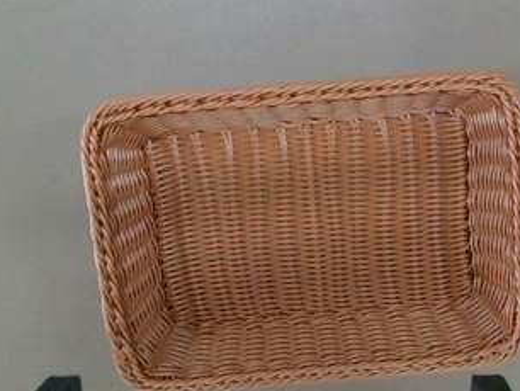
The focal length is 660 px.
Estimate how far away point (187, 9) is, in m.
0.545
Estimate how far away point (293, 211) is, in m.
0.574
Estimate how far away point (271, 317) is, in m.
0.589
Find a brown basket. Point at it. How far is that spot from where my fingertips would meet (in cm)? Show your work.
Where the fingertips would meet: at (278, 390), depth ≈ 16.4 cm
Brown basket: at (298, 232), depth ≈ 57.7 cm
Ahead = object depth - fingertip depth = 57.7 - 16.4 = 41.3 cm
Right of the fingertips ≈ -0.8 cm
Down from the fingertips ≈ 1.7 cm
Straight-line distance = √(ahead² + right² + down²) = √(41.3² + (-0.8)² + 1.7²) = 41.3 cm
